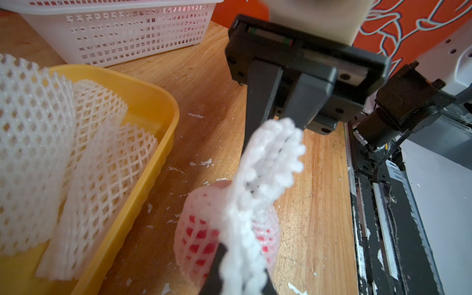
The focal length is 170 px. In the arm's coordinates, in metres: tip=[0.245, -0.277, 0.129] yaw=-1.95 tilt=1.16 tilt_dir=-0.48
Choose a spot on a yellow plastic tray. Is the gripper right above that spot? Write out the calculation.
Yellow plastic tray: pixel (153, 108)
Going straight down, the gripper lands at: (216, 259)
Offset right in the picture ≈ -0.107 m
Offset up in the picture ≈ 0.163 m
Picture right, in the arm's axes = (cos(yaw), sin(yaw)) = (cos(-1.95), sin(-1.95)) = (-0.370, -0.929)
Picture up, in the arm's axes = (-sin(yaw), cos(yaw)) = (0.929, -0.370)
Move = offset right × picture right + offset up × picture up = -0.107 × (-0.370, -0.929) + 0.163 × (0.929, -0.370) = (0.191, 0.039) m
Goal = tip + move = (0.245, -0.277) + (0.191, 0.039) = (0.436, -0.238) m
Length of the move = √(0.191² + 0.039²) = 0.195 m
Lined up (within 0.02 m)? 0.195 ≥ 0.02, so no
